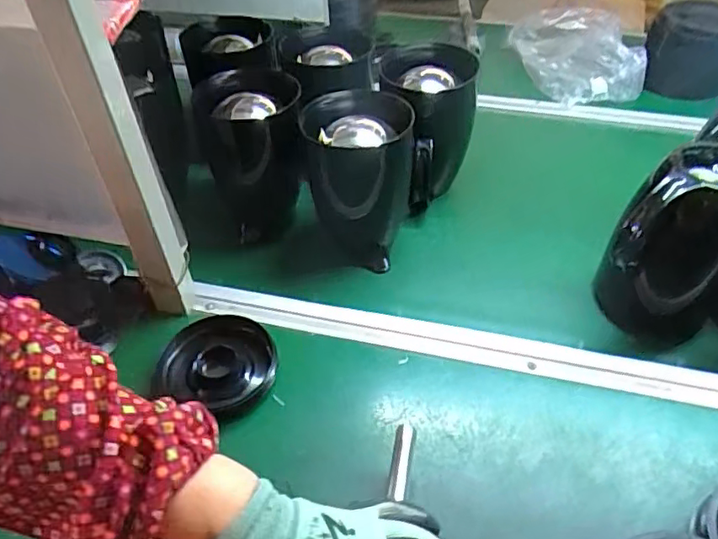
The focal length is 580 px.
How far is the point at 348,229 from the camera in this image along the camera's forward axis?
764 mm

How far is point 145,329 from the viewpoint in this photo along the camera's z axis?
70.8cm

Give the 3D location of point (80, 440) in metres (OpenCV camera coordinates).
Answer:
(-0.163, 0.100, 0.344)

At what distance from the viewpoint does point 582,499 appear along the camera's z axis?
20.71 inches

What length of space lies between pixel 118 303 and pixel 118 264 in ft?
0.178

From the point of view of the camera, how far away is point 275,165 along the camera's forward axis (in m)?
0.731

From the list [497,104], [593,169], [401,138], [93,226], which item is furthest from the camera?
[593,169]

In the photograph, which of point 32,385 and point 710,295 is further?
point 710,295

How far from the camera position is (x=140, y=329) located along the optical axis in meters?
0.707

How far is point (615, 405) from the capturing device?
0.595 meters

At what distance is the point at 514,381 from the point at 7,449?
1.531 ft

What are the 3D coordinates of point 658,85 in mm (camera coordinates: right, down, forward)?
(559, -343, 1061)

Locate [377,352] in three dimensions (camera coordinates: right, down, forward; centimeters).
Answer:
(2.1, 9.4, 65.3)

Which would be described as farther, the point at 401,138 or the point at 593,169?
the point at 593,169

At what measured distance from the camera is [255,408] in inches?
23.47

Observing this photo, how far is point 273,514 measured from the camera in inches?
14.37

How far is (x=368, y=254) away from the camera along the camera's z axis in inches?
30.19

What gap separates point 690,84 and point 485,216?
1.861 ft

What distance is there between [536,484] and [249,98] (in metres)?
0.534

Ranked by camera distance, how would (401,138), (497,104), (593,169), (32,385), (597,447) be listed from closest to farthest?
(32,385) < (597,447) < (401,138) < (497,104) < (593,169)

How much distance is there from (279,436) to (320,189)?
0.313 metres

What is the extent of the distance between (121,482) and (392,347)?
0.371 m

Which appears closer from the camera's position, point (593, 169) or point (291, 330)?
point (291, 330)
